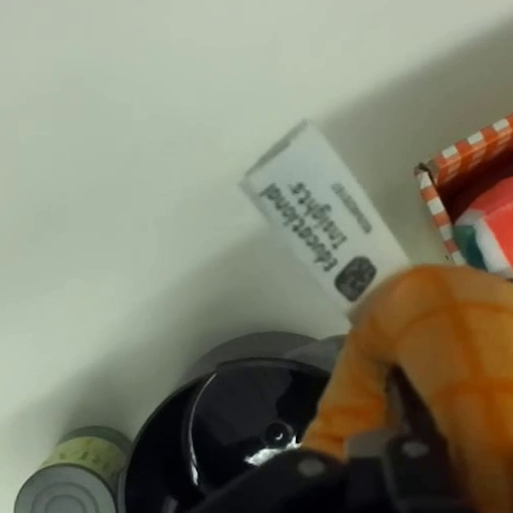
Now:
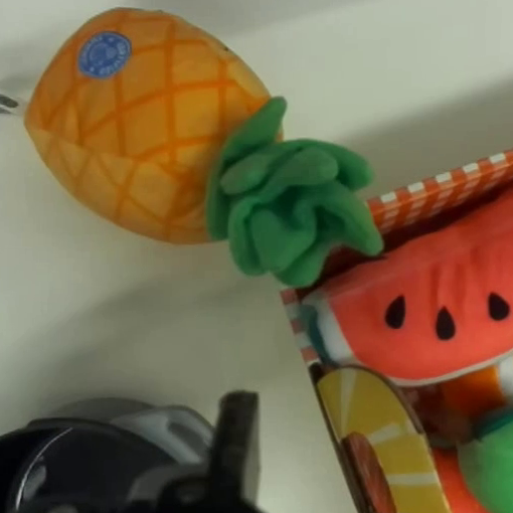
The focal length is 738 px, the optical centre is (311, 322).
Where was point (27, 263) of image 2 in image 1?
[166, 214]
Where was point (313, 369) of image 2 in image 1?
hidden
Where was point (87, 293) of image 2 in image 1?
[224, 236]
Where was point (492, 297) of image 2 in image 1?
out of view
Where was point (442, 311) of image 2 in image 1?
out of view
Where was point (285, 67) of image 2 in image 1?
out of view
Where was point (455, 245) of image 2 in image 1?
out of view
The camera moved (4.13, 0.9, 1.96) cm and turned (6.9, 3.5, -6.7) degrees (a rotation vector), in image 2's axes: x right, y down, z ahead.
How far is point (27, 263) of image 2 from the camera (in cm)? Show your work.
In image 1: (166, 214)
Lens distortion: small
Without the rotation = (166, 214) rotated by (-6.9, -3.5, 6.7) degrees = (129, 284)
Parallax in x = 129 − 27 = 102 px
Pixels from centre = 129 − 311 = -182 px
Depth = (focal length × move right − pixels from centre × move ahead) / parallax = (738 × 4.13 − (-182) × 1.96) / 102 = (3047.94 − (-356.72)) / 102 = 3404.66 / 102 = 33.4 cm
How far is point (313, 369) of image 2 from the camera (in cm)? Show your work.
In image 1: hidden, so can't triangulate
Estimated depth ≈ 26.2 cm
